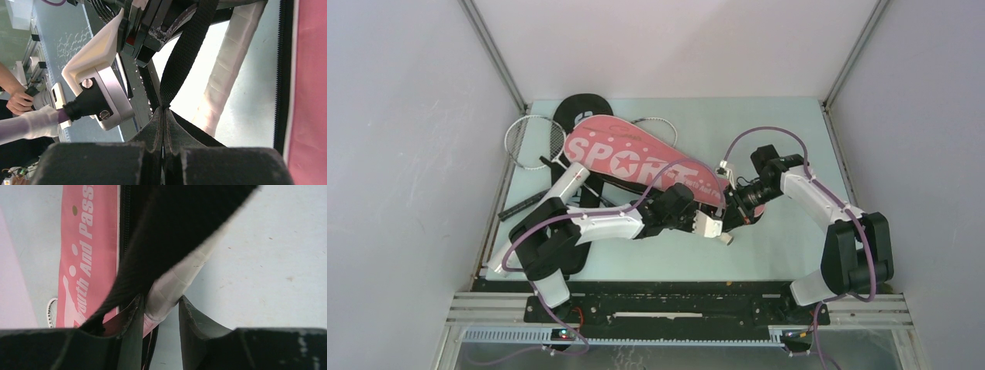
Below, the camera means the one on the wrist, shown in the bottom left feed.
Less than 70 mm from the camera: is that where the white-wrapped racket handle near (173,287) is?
No
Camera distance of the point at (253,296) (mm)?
Around 154 mm
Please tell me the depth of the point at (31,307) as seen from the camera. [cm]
Around 49.4 cm
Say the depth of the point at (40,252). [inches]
Around 14.9 in
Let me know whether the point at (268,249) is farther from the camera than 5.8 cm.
Yes
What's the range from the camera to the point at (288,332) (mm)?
Around 34 mm
